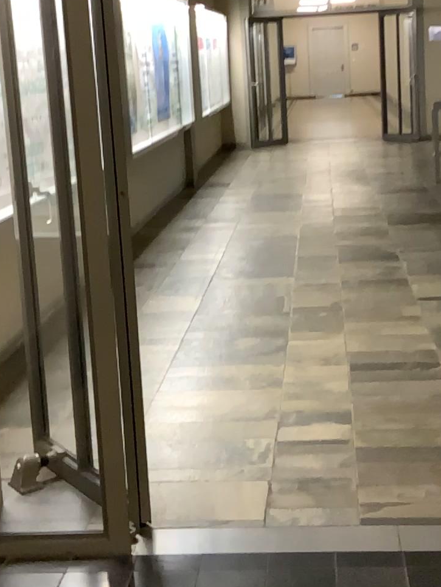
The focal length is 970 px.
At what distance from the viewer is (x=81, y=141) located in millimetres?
2856

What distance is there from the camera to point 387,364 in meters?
4.59

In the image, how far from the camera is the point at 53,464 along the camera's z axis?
363 cm

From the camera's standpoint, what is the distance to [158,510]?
3.33 metres

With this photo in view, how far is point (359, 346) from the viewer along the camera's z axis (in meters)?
4.88

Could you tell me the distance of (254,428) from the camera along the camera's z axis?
4.00m

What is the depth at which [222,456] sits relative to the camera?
12.3ft

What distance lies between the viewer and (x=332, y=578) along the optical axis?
283 cm

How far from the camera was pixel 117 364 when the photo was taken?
122 inches
